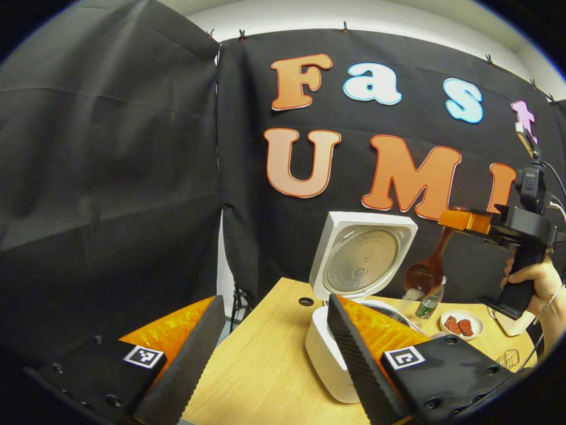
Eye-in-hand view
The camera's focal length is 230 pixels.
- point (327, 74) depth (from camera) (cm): 72.2
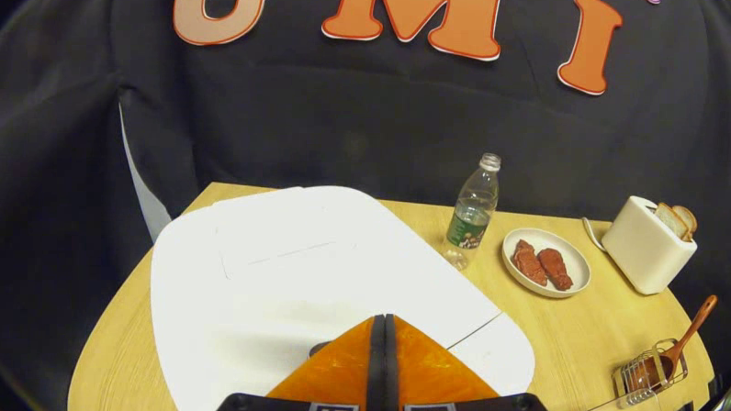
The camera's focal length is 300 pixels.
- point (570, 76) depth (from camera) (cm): 45.1
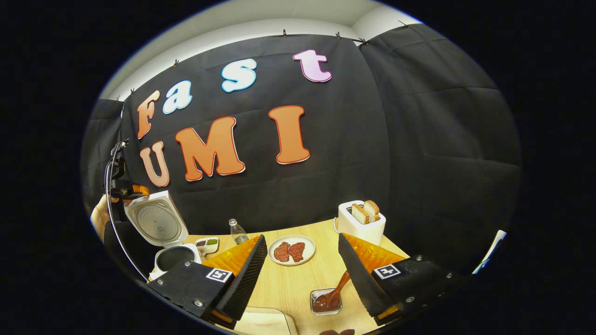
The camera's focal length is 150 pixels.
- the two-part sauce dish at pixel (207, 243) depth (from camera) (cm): 59.3
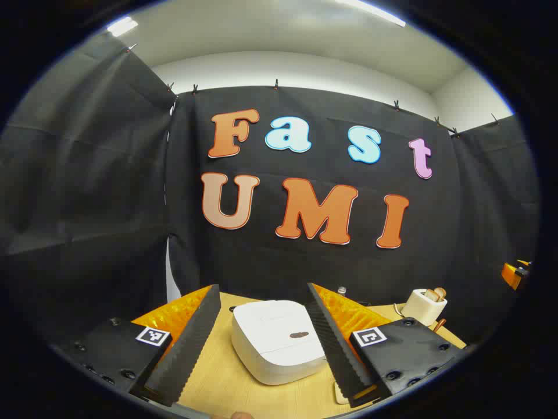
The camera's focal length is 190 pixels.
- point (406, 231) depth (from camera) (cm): 79.7
